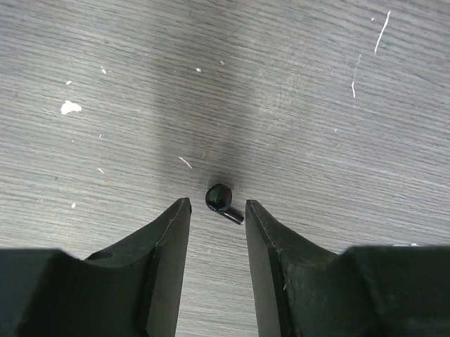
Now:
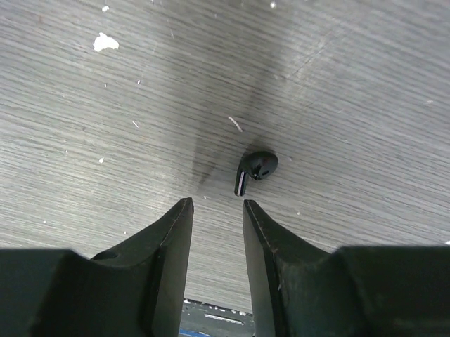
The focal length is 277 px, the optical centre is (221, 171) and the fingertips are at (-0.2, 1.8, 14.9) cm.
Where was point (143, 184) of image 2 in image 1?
[112, 223]
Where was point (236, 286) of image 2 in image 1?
[213, 316]
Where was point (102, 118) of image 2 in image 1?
[71, 168]
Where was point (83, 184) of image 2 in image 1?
[58, 229]
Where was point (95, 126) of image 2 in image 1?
[66, 175]
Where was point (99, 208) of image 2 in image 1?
[74, 250]
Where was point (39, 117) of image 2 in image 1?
[16, 172]
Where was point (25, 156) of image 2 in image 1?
[3, 209]
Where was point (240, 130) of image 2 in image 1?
[190, 167]
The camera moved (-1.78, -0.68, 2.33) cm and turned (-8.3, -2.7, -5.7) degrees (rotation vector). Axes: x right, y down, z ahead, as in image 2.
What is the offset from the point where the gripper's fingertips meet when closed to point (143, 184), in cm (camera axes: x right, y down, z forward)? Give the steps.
Match in image 1: (112, 223)
Lens distortion: small
Corrected for the turn = (112, 223) rotated by (8.3, 2.7, 5.7) degrees = (126, 172)
Disparity in x = 126 − 143 = -17 px
Pixels from centre = 126 − 221 = -95 px
Depth = (focal length × move right − pixels from centre × move ahead) ÷ disparity = (277 × (-1.78) − (-95) × 2.33) ÷ (-17) = (-493.06 − (-221.35)) ÷ (-17) = -271.71 ÷ (-17) = 16.0 cm
Right of the camera = (x − centre x) × depth ÷ focal length = (143 − 221) × 16.0 ÷ 277 = -4.5 cm
Down from the camera = (y − centre y) × depth ÷ focal length = (184 − 171) × 16.0 ÷ 277 = 0.8 cm
From the fingertips = (right, down, depth) − fingertips = (-4.5, 0.8, 16.0) − (-0.2, 1.8, 14.9) = (-4.3, -1.0, 1.1) cm
Would the fingertips close on that exact spot? maybe
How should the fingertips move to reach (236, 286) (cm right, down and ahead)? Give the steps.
Match in image 1: (213, 316)
Lens distortion: small
Corrected for the turn = (213, 316) rotated by (8.3, 2.7, 5.7) degrees = (215, 267)
Disparity in x = 215 − 236 = -21 px
Pixels from centre = 215 − 221 = -6 px
Depth = (focal length × move right − pixels from centre × move ahead) ÷ disparity = (277 × (-1.78) − (-6) × 2.33) ÷ (-21) = (-493.06 − (-13.98)) ÷ (-21) = -479.08 ÷ (-21) = 22.8 cm
Right of the camera = (x − centre x) × depth ÷ focal length = (236 − 221) × 22.8 ÷ 277 = 1.2 cm
Down from the camera = (y − centre y) × depth ÷ focal length = (286 − 171) × 22.8 ÷ 277 = 9.5 cm
From the fingertips = (right, down, depth) − fingertips = (1.2, 9.5, 22.8) − (-0.2, 1.8, 14.9) = (1.4, 7.7, 7.9) cm
Would the fingertips close on that exact spot? no
